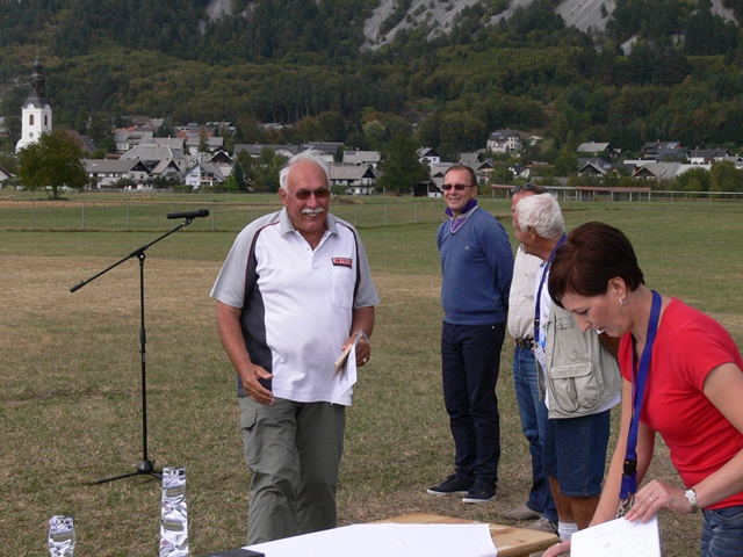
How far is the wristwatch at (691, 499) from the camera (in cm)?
340.3
